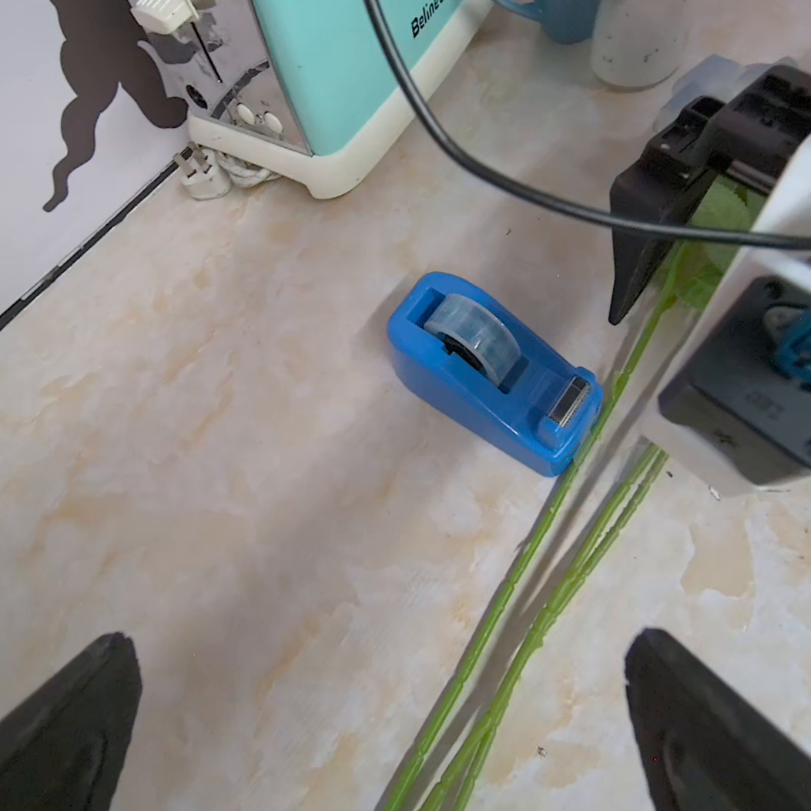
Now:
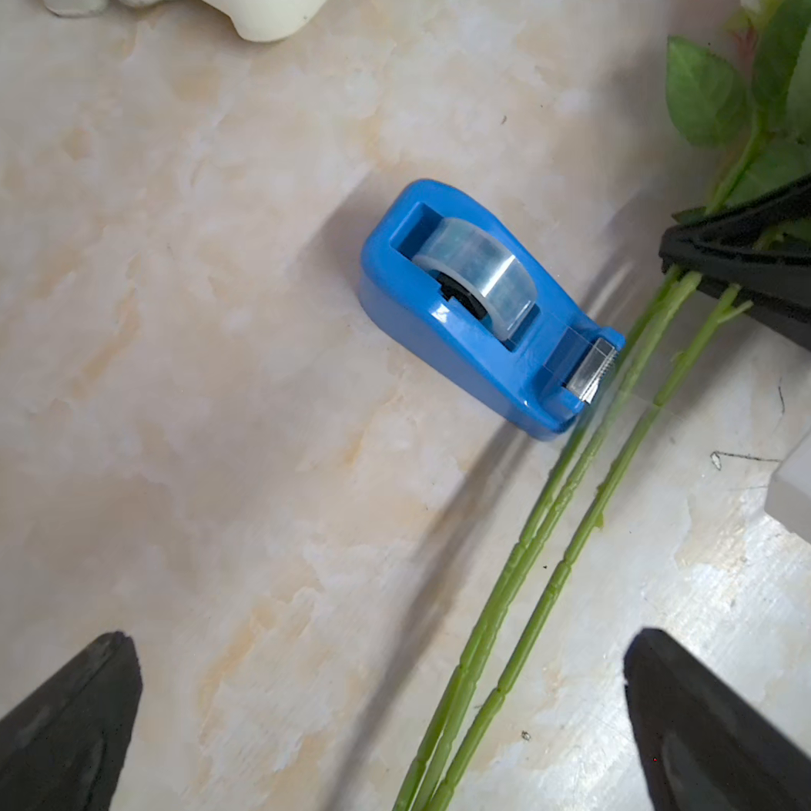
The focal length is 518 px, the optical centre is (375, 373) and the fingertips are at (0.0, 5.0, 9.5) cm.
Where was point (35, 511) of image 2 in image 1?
[147, 537]
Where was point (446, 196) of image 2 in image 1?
[449, 282]
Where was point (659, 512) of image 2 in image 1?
[663, 540]
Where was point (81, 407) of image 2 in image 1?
[188, 458]
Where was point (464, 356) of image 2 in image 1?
[469, 401]
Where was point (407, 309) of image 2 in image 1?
[424, 368]
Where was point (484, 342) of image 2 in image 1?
[483, 388]
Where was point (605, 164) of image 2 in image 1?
[592, 256]
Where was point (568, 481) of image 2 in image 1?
[571, 510]
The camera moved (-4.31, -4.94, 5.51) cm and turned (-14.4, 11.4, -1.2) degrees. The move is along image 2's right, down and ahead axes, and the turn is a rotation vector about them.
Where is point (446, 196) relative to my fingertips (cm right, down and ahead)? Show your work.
Match in image 1: (449, 282)
Lens distortion: small
Without the rotation = (449, 282) rotated by (14.4, -11.4, 1.2) degrees = (350, 140)
Shift in x = 350 - 446 = -96 px
Pixels from centre = 350 - 375 = -25 px
Depth = (focal length * move right - pixels from centre * move ahead) / shift = (518 * (-4.31) - (-25) * 5.51) / (-96) = (-2232.58 - (-137.75)) / (-96) = -2094.83 / (-96) = 21.8 cm
Right of the camera ≈ 3.0 cm
Down from the camera ≈ -6.9 cm
From the fingertips = (right, down, depth) - fingertips = (3.0, -6.9, 21.8) - (0.0, 5.0, 9.5) = (3.0, -11.9, 12.3) cm
Is that point where the fingertips would close? no
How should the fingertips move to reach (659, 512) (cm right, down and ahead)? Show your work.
Match in image 1: (663, 540)
Lens distortion: small
Without the rotation = (663, 540) rotated by (14.4, -11.4, 1.2) degrees = (529, 401)
Shift in x = 529 - 659 = -130 px
Pixels from centre = 529 - 375 = 154 px
Depth = (focal length * move right - pixels from centre * move ahead) / shift = (518 * (-4.31) - 154 * 5.51) / (-130) = (-2232.58 - 848.54) / (-130) = -3081.12 / (-130) = 23.7 cm
Right of the camera ≈ 13.0 cm
Down from the camera ≈ 6.0 cm
From the fingertips = (right, down, depth) - fingertips = (13.0, 6.0, 23.7) - (0.0, 5.0, 9.5) = (13.0, 1.0, 14.2) cm
Is that point where the fingertips would close? no
